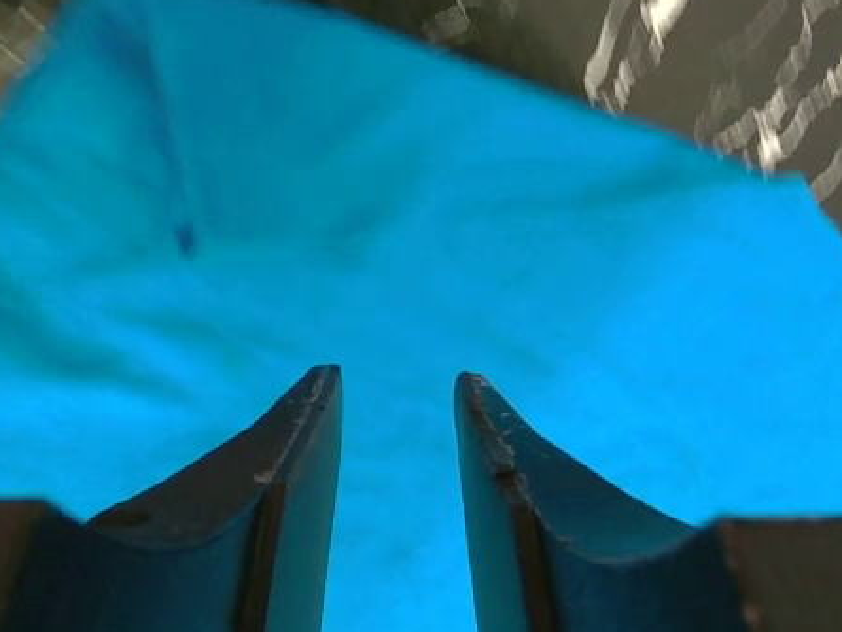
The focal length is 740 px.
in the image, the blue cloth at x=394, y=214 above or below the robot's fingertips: above
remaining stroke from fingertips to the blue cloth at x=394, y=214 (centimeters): 6
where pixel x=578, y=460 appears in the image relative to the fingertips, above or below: below
